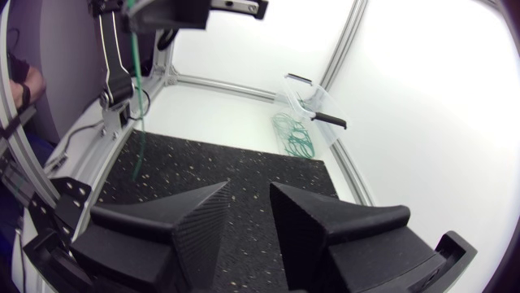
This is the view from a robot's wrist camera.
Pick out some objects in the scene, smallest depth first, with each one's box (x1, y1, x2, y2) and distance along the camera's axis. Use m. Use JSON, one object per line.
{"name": "black speckled rubber mat", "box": [98, 131, 337, 292], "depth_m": 0.280}
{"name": "clear plastic container", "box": [271, 74, 347, 159], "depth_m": 0.462}

